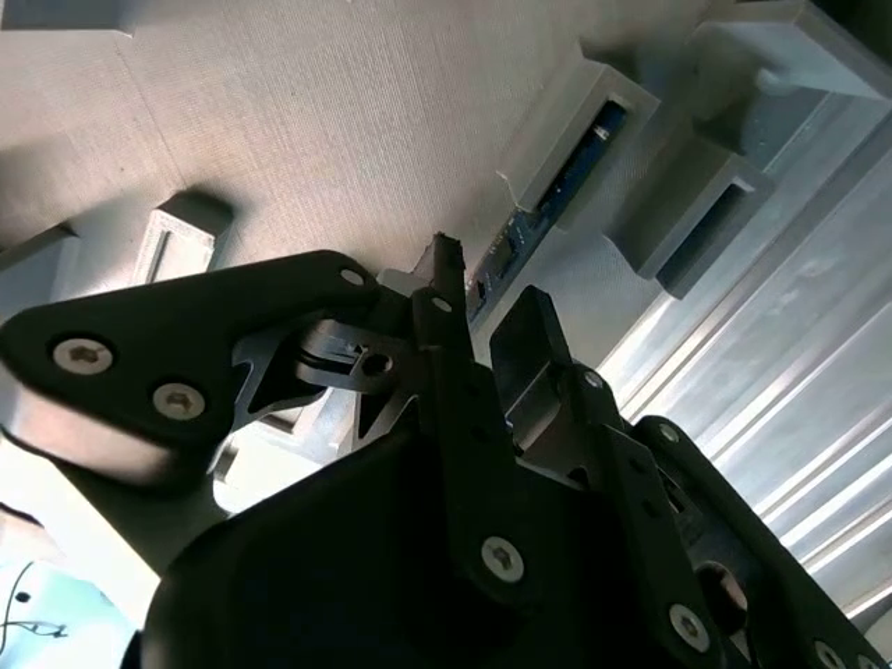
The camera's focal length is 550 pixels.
Can you tell whether the grey holder block located at (x=694, y=205) is broader than 2 centimetres? (Y/N)
Answer:
Y
